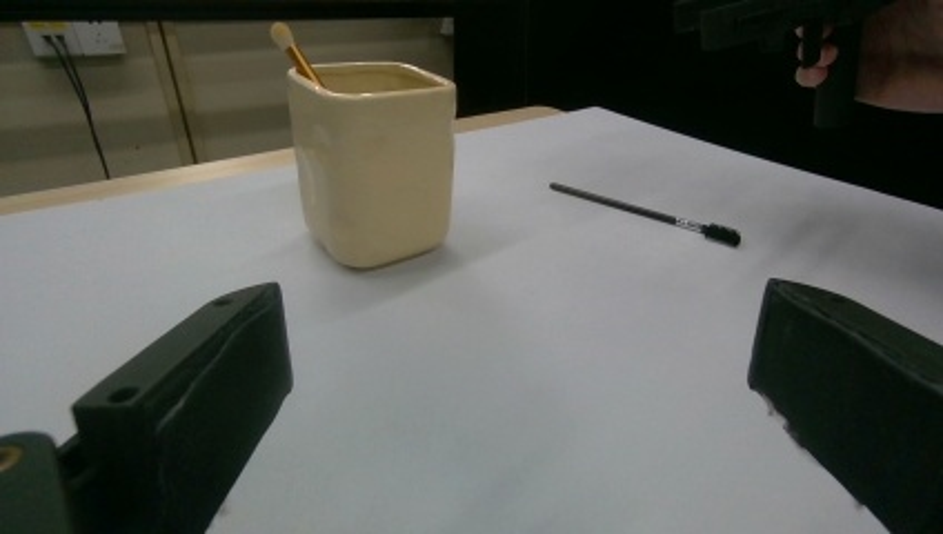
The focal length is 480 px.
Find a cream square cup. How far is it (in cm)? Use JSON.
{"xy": [372, 121], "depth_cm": 25.2}
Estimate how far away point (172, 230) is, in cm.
33.4
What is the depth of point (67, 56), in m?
1.067
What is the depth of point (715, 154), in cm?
55.2
